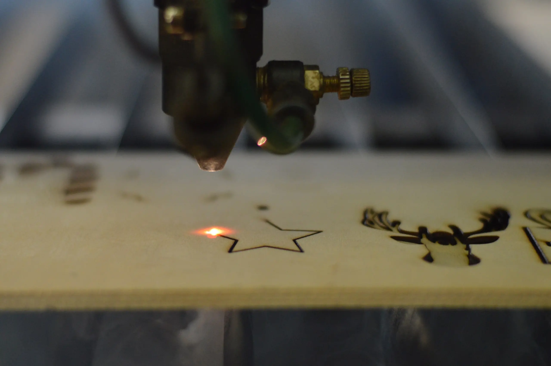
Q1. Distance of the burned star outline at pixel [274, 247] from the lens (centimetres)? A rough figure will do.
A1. 24

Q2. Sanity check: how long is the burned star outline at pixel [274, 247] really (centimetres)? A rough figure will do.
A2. 3

